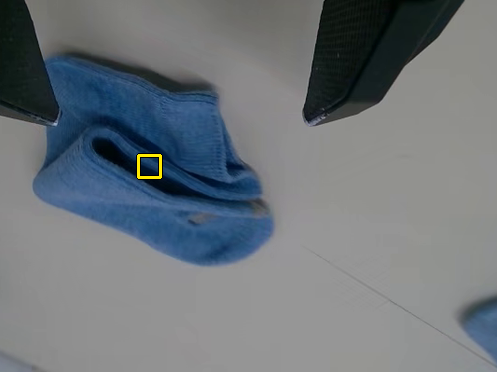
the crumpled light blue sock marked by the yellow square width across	10 cm
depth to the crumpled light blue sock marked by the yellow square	16 cm
